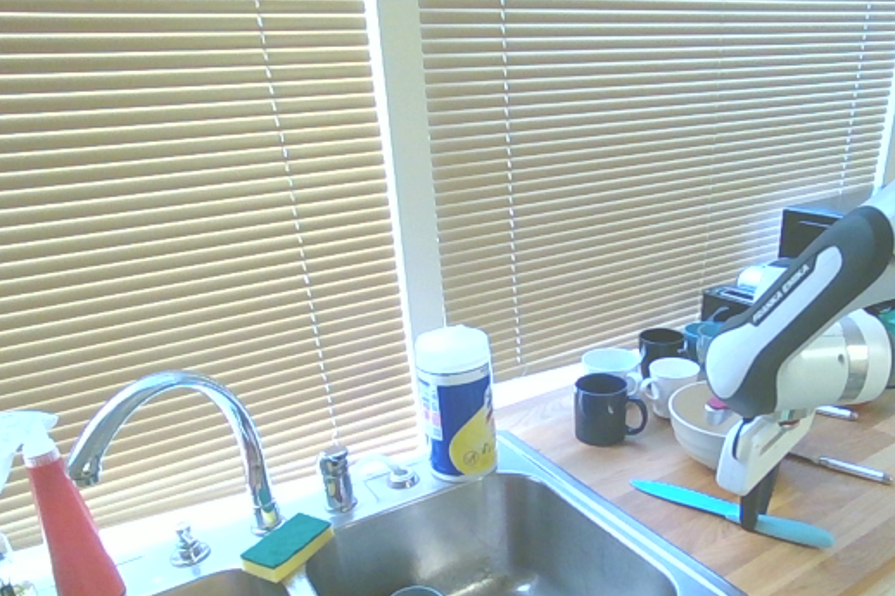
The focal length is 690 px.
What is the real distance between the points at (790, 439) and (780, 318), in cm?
30.5
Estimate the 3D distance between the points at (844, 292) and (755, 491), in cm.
37.7
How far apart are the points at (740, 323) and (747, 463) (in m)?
0.19
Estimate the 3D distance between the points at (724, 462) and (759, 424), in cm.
5.9
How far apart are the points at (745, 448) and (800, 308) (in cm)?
23.0
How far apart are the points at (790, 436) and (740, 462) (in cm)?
12.4
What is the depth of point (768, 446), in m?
0.80
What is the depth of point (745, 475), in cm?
76.5
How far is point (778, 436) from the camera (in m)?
0.82
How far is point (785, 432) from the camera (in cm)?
83.1
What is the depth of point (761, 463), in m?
0.79
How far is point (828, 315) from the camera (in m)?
0.56
